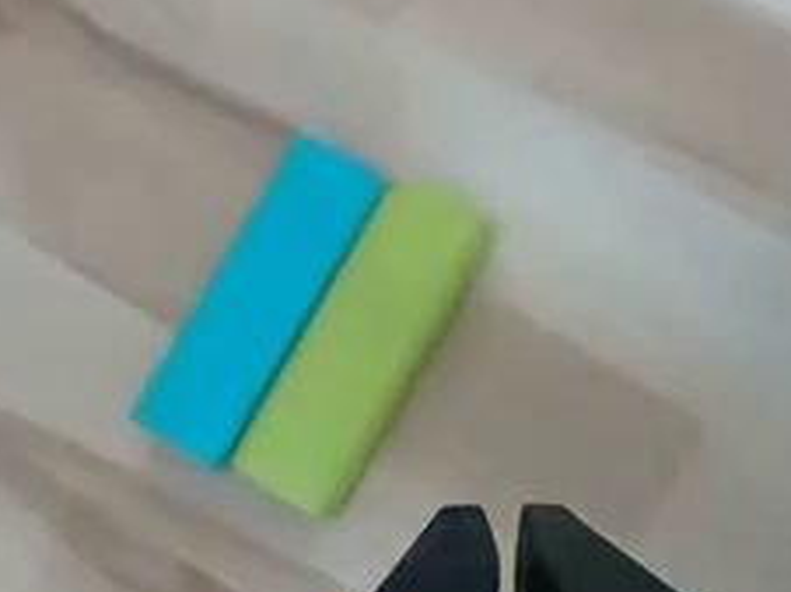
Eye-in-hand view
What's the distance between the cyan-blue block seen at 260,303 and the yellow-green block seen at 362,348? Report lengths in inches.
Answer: about 1.0 inches
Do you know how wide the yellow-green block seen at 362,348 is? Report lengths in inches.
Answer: about 1.0 inches
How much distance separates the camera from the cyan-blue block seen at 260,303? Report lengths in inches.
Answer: about 10.1 inches
